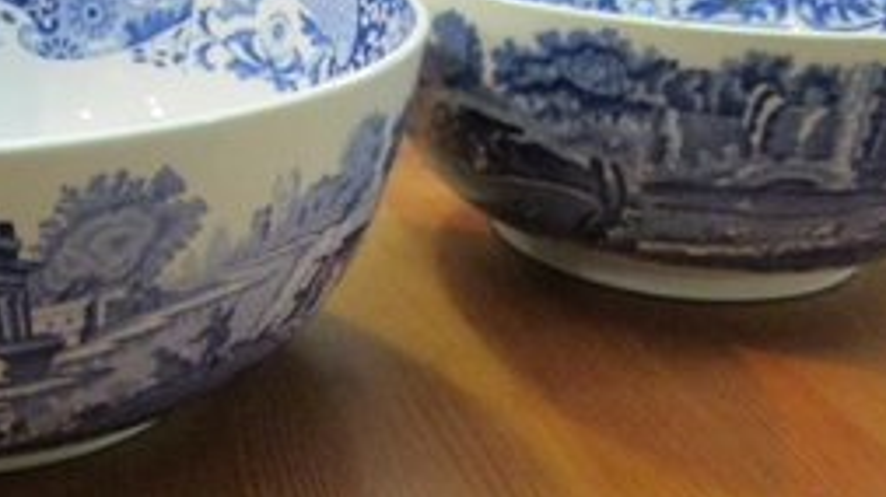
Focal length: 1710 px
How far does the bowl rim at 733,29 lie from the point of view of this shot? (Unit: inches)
~20.8 in.
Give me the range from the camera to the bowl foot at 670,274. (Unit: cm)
~60.5 cm.
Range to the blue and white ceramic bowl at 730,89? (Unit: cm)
~53.3 cm.
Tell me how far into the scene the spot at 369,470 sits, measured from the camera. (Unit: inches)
~20.3 in.
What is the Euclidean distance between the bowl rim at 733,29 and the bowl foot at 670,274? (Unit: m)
~0.106 m.
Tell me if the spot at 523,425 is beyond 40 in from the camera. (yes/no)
No.
